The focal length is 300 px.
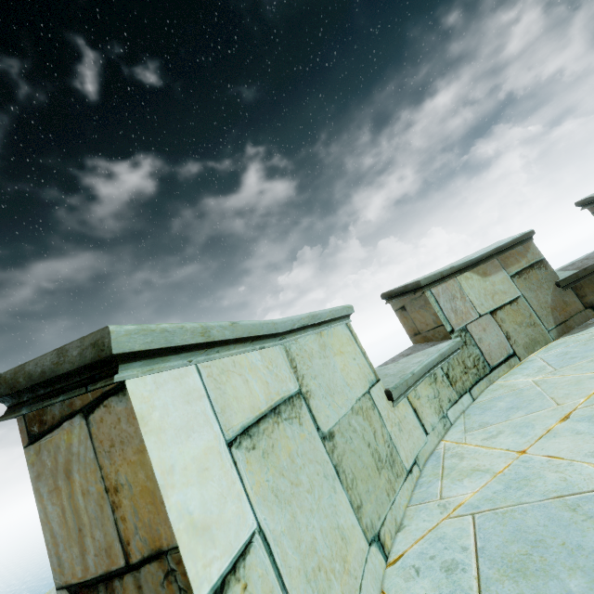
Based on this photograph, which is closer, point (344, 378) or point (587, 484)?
point (587, 484)

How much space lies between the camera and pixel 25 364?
3.15 ft

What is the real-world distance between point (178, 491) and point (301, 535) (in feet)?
1.99

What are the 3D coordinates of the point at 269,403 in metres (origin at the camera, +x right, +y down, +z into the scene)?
(-0.13, 0.50, 1.41)

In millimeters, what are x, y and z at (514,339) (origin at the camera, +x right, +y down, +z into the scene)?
(2790, 541, 3807)

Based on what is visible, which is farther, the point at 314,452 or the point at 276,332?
the point at 276,332

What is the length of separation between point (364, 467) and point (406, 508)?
47 cm

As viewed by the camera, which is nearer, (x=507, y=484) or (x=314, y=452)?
(x=314, y=452)

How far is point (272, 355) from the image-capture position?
167 centimetres

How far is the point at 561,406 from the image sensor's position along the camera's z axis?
2.25 m

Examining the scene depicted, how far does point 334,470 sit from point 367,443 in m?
0.44

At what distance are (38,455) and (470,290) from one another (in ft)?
14.1

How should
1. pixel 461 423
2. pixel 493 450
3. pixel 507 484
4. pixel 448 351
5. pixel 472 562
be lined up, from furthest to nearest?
pixel 448 351 > pixel 461 423 > pixel 493 450 > pixel 507 484 > pixel 472 562

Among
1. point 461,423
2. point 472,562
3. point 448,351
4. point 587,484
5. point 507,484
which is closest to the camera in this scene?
point 472,562

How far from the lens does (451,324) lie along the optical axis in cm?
357

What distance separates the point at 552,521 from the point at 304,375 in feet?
4.35

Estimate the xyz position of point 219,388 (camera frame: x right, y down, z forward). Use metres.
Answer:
(-0.30, 0.36, 1.17)

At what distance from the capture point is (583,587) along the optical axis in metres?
1.04

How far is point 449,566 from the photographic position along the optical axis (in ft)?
4.51

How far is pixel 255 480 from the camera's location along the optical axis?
1.08 metres

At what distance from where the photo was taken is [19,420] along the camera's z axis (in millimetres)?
1049

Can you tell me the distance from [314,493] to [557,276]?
4674 mm

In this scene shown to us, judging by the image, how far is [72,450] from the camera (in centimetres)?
93
